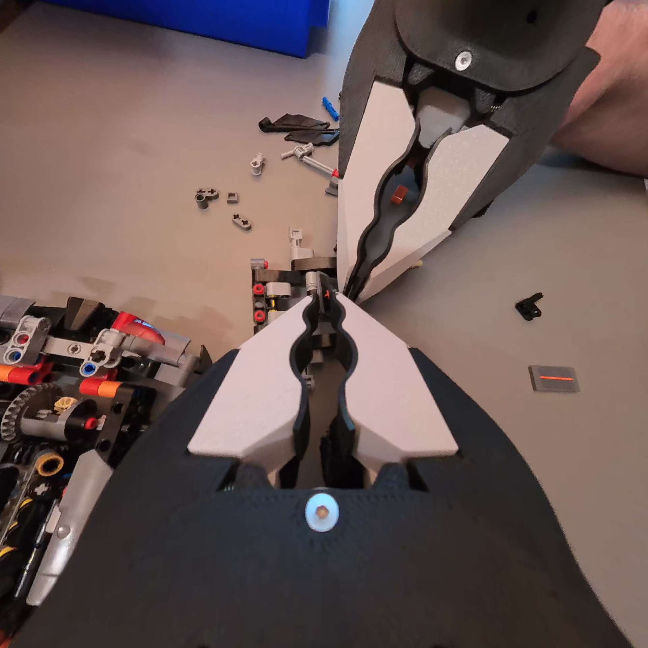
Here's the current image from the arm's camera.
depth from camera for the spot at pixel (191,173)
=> 204 mm
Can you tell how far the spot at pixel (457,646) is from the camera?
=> 36 mm
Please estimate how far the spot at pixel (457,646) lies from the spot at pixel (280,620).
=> 24 mm
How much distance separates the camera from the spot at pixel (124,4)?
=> 235 mm
